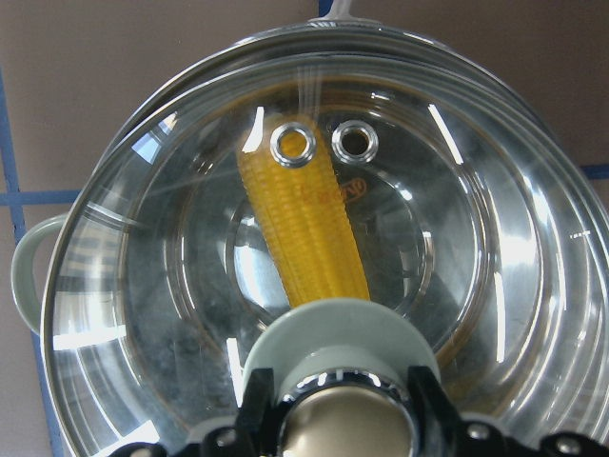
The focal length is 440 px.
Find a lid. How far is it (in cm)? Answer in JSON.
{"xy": [326, 159], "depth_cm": 23.1}
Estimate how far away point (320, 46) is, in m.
0.178
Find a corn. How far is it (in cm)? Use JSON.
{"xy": [297, 202], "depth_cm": 22.5}
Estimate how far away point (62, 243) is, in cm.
18.6
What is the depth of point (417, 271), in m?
0.285
